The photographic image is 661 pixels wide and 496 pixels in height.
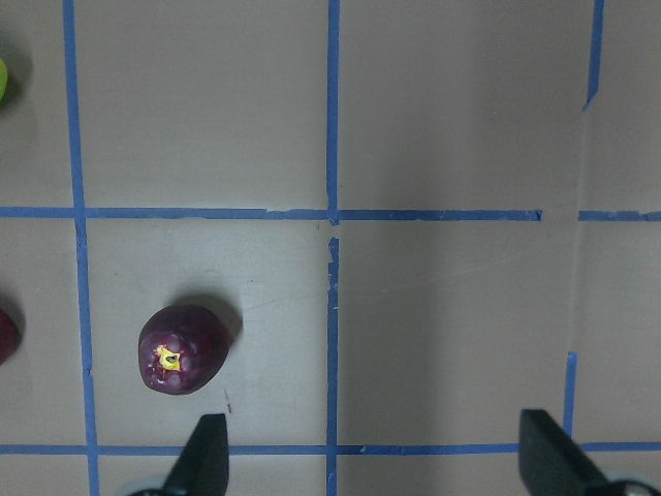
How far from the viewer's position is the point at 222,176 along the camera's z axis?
44.8 cm

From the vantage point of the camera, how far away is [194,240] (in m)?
0.455

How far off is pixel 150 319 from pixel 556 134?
0.407m

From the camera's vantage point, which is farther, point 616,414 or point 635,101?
point 616,414

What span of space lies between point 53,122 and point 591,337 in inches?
21.74

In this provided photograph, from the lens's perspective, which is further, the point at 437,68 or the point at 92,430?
the point at 92,430

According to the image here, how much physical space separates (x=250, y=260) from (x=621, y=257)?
35.9 centimetres

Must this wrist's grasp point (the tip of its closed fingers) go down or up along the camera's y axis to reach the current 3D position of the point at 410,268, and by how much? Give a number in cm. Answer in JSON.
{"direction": "up", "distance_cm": 4.0}

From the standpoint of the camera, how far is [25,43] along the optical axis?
428mm

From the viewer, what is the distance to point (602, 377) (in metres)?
0.480

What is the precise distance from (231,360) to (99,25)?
0.331 metres

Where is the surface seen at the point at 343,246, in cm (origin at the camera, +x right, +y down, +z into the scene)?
(1.0, -0.3, 45.8)

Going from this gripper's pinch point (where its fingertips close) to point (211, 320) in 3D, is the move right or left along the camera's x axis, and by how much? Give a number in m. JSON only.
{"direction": "left", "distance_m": 0.122}

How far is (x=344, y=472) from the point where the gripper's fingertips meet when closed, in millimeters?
369

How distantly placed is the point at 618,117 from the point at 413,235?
220 millimetres

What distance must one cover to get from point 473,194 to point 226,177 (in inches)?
9.18

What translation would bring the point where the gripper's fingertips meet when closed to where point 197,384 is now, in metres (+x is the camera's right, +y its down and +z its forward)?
(-0.128, 0.057, 0.247)

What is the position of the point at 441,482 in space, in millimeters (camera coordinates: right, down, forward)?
(111, 238, 491)

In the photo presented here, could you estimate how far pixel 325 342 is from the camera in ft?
1.544

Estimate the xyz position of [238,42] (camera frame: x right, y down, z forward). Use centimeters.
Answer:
(-8.6, -18.7, 43.2)

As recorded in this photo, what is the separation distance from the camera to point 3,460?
479 millimetres

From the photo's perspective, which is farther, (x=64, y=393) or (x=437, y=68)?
(x=64, y=393)

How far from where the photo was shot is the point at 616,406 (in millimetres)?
484

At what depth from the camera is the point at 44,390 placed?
1.545 feet

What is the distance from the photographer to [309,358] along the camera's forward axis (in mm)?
472
